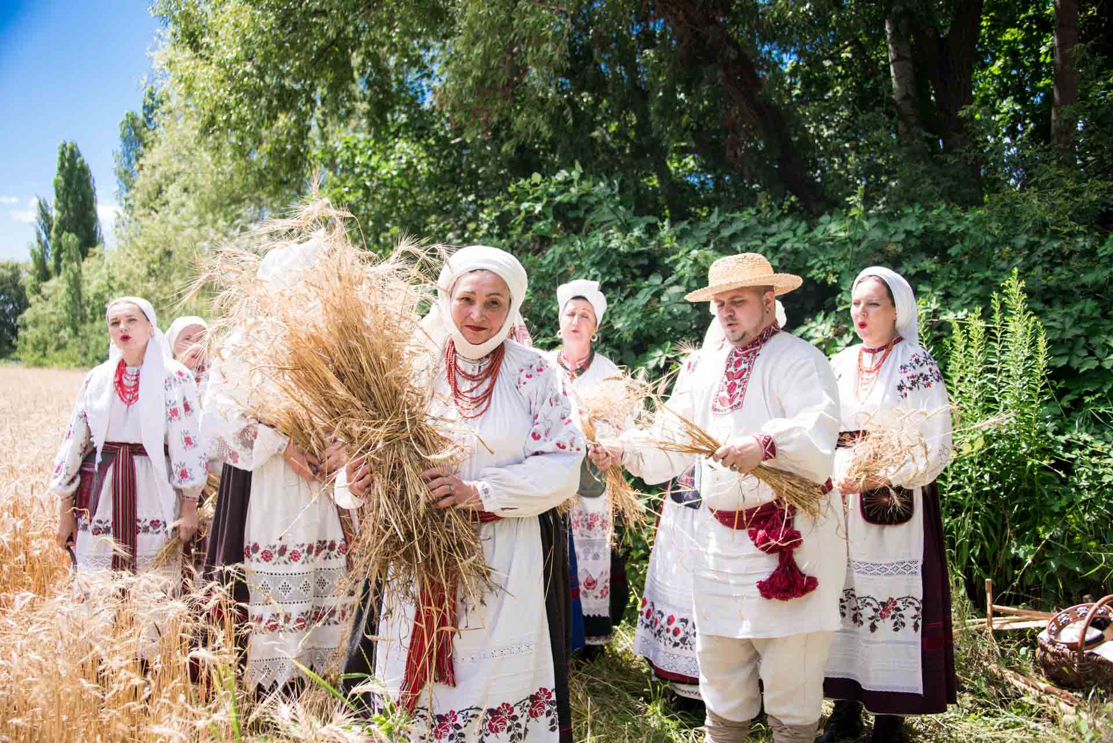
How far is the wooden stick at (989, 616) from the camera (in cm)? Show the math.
Endpoints: (988, 578), (990, 645)
Actual span ≈ 35.5 cm
Span in the image = √((990 − 988)² + (645 − 578)²) = 67 px
Focal length ≈ 830 px
Distance from the camera = focal length × actual span ÷ span in the image = 830 × 35.5 ÷ 67 = 439.8 cm
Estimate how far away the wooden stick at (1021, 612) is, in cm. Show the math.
Endpoints: (987, 610), (1050, 619)
Actual span ≈ 33.0 cm
Span in the image = √((1050 − 987)² + (619 − 610)²) = 64 px
Distance from the camera = focal length × actual span ÷ span in the image = 830 × 33.0 ÷ 64 = 428.0 cm
